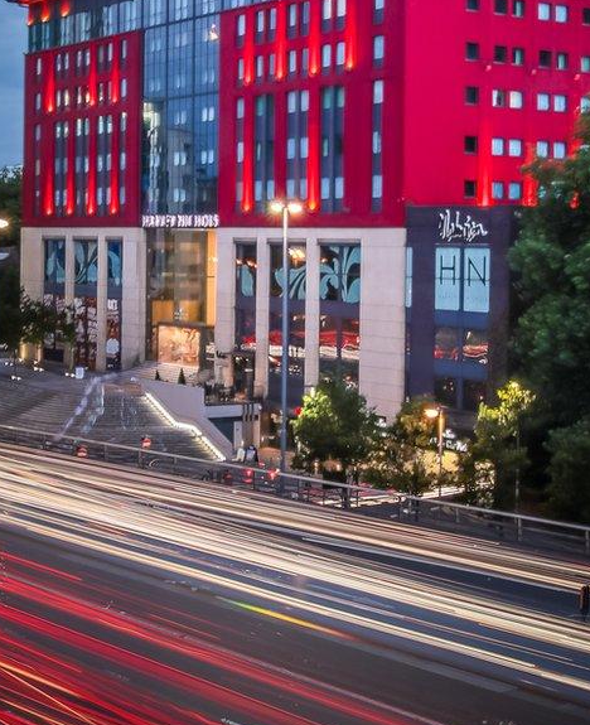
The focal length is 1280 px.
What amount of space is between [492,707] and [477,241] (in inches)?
1713

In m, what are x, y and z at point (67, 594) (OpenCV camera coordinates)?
(-4.81, 4.91, 26.67)

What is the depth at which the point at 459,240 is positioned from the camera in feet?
209

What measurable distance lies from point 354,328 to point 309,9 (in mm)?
21533

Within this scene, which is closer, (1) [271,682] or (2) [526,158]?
(1) [271,682]

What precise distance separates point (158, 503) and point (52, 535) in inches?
242

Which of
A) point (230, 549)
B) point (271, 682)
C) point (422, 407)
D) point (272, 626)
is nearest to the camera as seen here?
point (271, 682)

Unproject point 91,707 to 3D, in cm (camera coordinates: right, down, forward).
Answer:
(-312, 530, 1927)

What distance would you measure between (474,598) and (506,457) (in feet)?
51.1

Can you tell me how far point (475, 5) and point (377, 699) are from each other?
62.0 m

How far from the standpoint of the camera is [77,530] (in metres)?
33.6

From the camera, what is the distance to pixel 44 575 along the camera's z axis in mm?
28350

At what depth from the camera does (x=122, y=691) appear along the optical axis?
20144 millimetres

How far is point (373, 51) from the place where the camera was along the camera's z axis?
249 feet

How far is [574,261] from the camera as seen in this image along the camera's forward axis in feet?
145

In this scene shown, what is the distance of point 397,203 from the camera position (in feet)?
238

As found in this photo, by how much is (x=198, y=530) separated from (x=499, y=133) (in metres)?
48.2

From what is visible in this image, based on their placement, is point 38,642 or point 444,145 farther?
point 444,145

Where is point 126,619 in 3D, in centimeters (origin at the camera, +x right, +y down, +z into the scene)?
(-330, 505, 2478)

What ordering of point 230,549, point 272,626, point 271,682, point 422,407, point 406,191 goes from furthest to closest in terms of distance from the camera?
1. point 406,191
2. point 422,407
3. point 230,549
4. point 272,626
5. point 271,682

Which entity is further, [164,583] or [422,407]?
[422,407]

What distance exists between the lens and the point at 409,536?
35.8 meters

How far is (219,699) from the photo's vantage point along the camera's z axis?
65.7 feet
